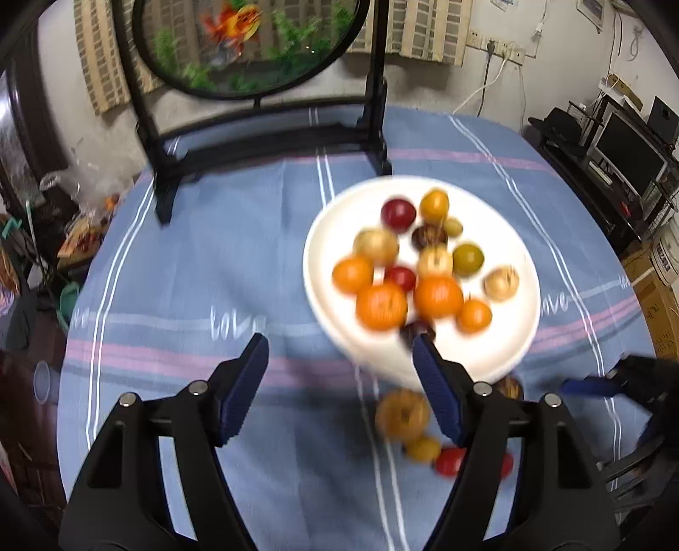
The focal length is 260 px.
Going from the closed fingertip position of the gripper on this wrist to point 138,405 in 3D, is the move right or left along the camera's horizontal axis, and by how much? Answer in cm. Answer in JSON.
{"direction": "left", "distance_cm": 6.5}

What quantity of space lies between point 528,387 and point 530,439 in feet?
0.674

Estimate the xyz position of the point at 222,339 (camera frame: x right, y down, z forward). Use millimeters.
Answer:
(-110, 67, 222)

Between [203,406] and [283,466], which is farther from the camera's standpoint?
[283,466]

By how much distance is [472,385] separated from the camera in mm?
75

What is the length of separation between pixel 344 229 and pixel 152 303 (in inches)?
9.34

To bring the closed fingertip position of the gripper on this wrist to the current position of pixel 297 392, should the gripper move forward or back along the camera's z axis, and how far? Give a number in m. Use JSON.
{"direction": "forward", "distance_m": 0.069}

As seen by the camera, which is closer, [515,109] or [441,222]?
[441,222]

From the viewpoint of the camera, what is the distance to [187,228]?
306mm

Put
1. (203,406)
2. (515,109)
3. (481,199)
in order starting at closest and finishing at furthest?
(203,406), (481,199), (515,109)

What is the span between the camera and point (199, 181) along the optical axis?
36.4cm

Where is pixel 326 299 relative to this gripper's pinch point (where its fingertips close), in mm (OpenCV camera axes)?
(-11, -8, 99)

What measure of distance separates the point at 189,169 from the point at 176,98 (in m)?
0.766

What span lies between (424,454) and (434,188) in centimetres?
28.2

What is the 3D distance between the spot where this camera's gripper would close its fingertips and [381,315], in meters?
0.081

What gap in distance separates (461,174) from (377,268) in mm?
251

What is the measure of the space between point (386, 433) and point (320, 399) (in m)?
0.062

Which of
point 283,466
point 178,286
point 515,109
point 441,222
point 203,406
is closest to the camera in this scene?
point 203,406

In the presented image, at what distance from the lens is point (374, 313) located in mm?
205

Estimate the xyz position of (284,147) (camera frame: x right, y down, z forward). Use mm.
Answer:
(-82, -185, 360)

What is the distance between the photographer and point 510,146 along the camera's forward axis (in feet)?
1.423

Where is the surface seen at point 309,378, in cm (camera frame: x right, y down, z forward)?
(-2.6, 9.3, 20.7)

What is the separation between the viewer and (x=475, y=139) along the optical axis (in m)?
0.430

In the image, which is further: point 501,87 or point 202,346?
point 501,87

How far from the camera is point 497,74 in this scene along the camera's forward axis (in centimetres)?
73.7

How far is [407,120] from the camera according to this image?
18.24 inches

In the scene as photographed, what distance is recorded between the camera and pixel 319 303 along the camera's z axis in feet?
0.710
